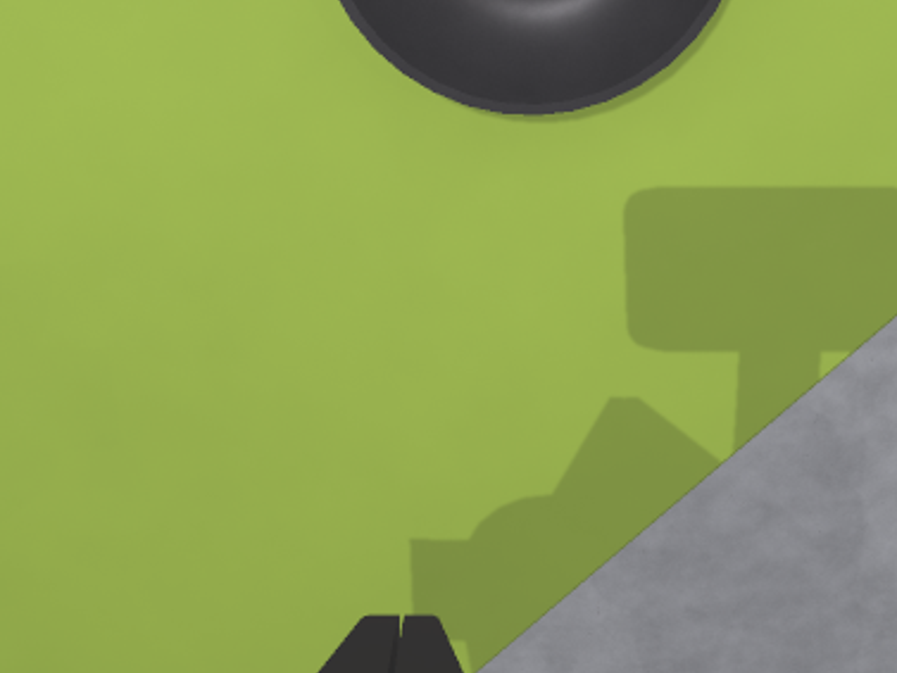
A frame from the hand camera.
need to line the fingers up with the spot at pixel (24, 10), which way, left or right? left
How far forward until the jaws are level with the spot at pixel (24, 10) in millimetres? 258 millimetres
